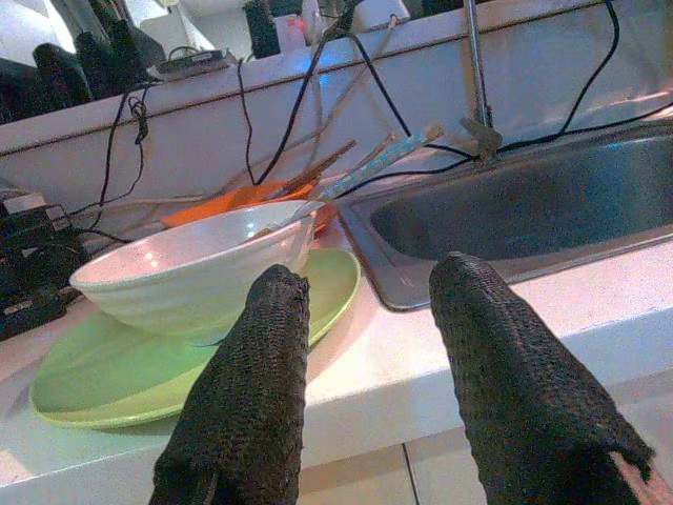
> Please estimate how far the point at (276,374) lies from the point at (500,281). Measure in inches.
1.9
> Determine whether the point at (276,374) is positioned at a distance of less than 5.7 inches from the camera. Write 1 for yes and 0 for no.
1
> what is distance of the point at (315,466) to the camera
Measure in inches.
9.1
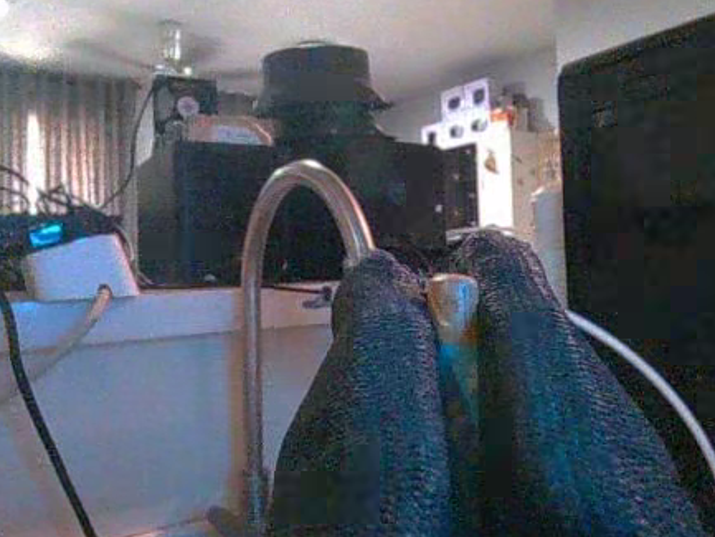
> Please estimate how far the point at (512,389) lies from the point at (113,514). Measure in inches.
21.4
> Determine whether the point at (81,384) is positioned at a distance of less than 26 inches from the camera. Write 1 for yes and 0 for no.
1
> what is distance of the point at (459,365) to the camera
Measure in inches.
3.1
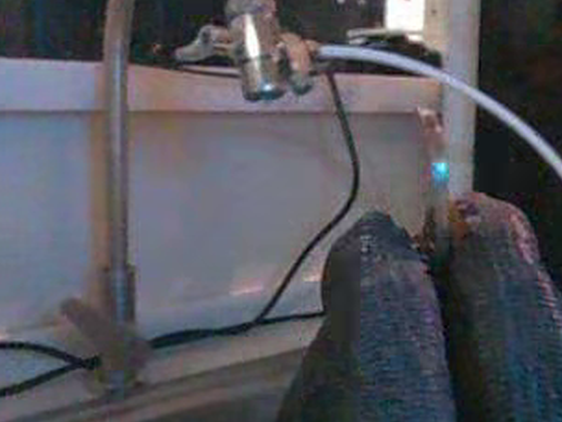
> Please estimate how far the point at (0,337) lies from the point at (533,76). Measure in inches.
17.6
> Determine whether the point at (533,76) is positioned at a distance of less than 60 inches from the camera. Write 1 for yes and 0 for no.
1
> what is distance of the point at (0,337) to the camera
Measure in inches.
22.0
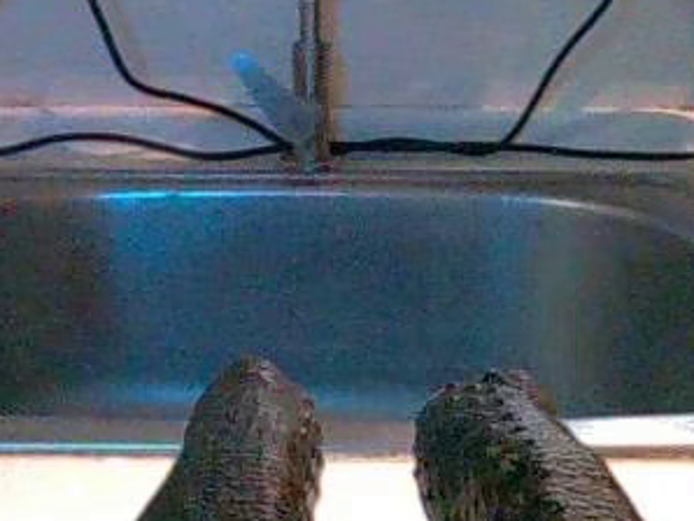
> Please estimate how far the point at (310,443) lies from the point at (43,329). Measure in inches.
22.4
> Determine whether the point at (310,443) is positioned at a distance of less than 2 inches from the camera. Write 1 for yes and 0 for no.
0
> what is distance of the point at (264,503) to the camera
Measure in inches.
2.9
